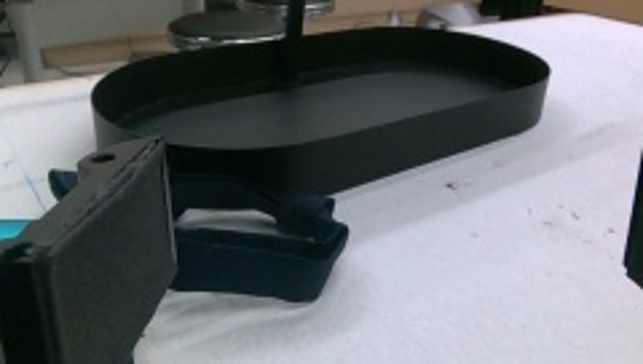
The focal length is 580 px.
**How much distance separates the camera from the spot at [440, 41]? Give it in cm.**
Maybe 45.4 cm.

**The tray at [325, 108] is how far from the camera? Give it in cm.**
37.5 cm or so.

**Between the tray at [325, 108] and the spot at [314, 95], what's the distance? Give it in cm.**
I get 2.6 cm.

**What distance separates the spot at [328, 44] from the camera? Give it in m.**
Its depth is about 0.429 m.

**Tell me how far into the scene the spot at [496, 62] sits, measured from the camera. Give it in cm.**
It's roughly 43.3 cm from the lens.

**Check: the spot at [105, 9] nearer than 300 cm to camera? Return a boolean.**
true

